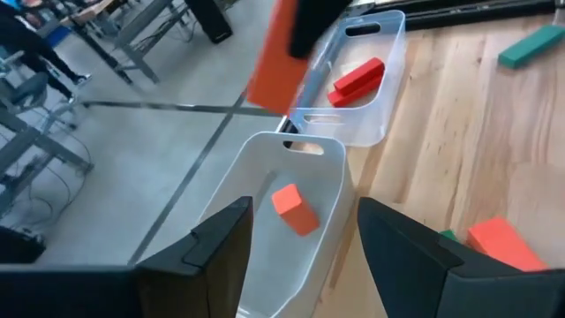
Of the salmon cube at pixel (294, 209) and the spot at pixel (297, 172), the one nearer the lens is the salmon cube at pixel (294, 209).
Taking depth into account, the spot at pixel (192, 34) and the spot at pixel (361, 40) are 139.2 inches apart.
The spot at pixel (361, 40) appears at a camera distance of 20.6 inches.
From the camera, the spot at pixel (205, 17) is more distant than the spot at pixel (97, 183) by 23.9 inches.
